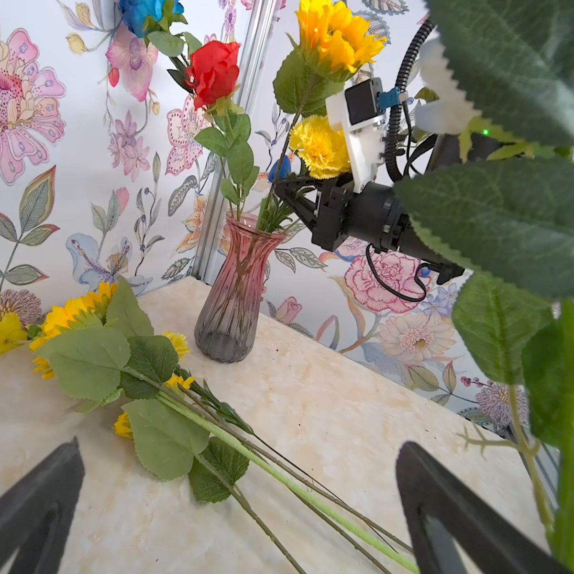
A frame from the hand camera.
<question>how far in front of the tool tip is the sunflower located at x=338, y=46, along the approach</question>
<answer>27.9 cm</answer>
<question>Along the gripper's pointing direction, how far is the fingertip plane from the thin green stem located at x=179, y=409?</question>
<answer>18.5 cm</answer>
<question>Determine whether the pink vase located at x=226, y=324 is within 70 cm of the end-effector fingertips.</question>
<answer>yes</answer>
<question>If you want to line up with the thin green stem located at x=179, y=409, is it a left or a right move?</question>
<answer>left</answer>
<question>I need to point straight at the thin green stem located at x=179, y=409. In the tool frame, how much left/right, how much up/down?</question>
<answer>left: 6.5 cm, then down: 18.2 cm</answer>
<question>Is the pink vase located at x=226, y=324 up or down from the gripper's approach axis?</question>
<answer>down</answer>
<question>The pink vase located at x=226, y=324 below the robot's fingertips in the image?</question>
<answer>no</answer>
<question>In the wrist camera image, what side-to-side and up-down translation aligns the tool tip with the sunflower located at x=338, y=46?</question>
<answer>right: 8.7 cm, then up: 13.2 cm</answer>
